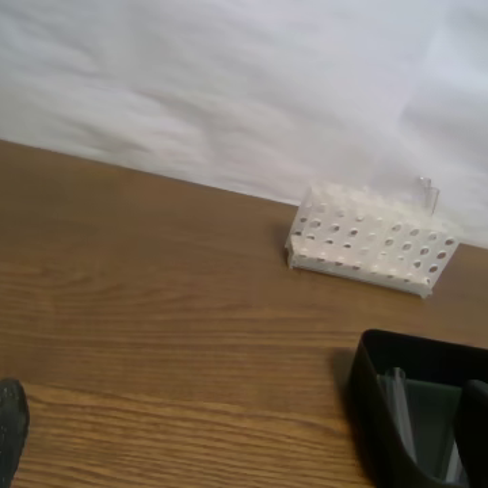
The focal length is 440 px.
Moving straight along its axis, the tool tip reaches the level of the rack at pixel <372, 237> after 15.4 inches.
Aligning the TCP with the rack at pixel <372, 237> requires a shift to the right.
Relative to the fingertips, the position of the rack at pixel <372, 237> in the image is higher.
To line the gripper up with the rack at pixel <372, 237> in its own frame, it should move 5.1 inches to the right and 5.6 inches down.
